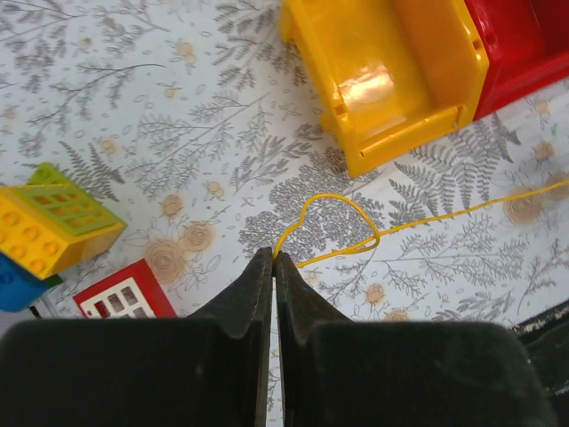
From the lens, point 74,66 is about 32.3 centimetres away.
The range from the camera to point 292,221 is 34.4 centimetres.
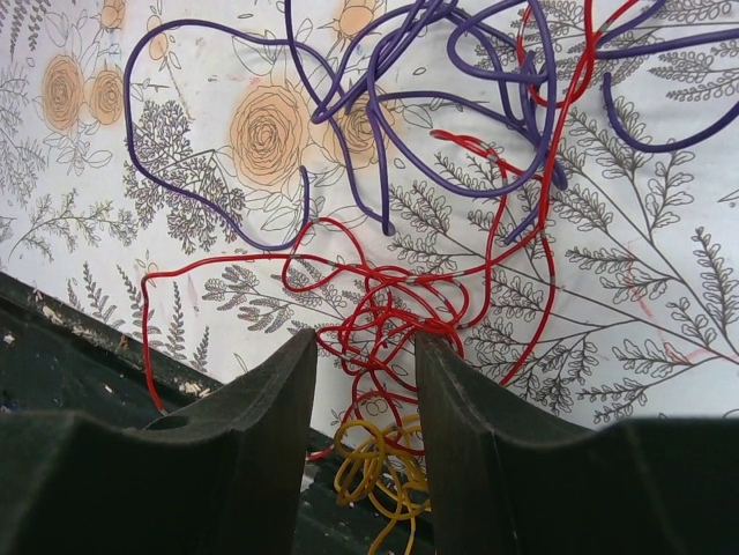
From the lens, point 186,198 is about 20.1 centimetres away.
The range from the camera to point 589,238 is 12.7 centimetres.
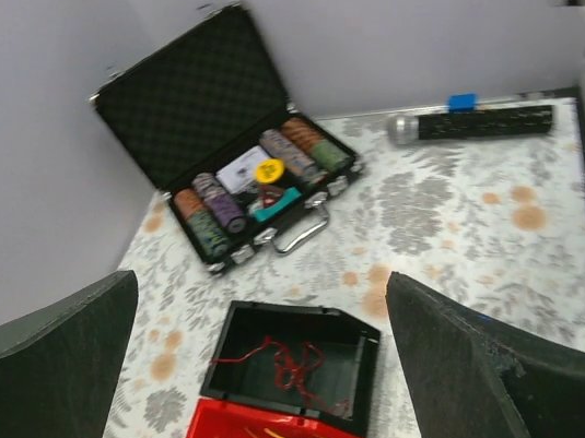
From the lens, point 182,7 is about 75.9 centimetres away.
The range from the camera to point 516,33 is 66.1 centimetres.
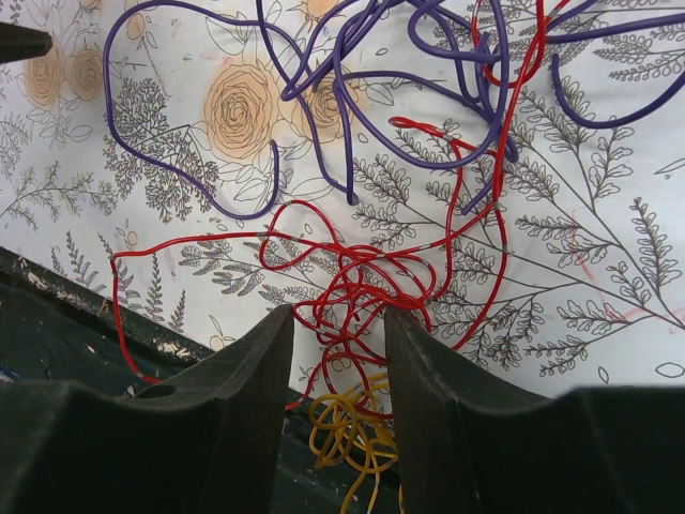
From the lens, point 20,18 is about 24.0 centimetres away.
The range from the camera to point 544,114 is 12.4 centimetres.
